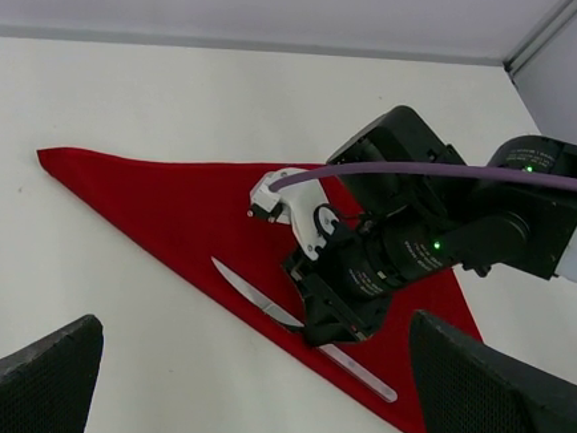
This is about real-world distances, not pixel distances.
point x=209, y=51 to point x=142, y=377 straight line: 42.9 cm
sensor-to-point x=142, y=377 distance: 44.3 cm
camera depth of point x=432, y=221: 35.8 cm
